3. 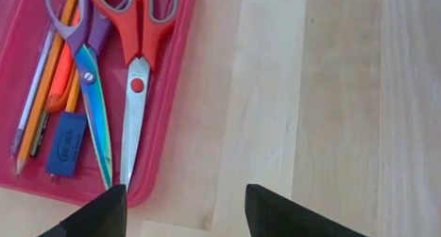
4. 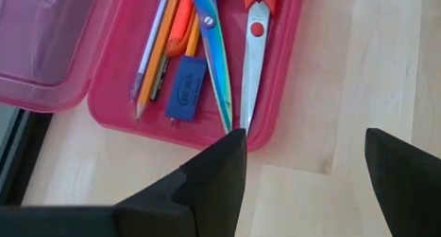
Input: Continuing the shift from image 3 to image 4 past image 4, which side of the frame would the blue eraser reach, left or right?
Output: Right.
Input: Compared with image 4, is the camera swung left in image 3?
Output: No.
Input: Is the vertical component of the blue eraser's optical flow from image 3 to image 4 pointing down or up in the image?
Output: Up.
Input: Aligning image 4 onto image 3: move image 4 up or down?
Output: Down.
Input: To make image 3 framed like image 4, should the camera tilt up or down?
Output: Down.
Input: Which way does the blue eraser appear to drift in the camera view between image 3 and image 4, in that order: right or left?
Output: Right.
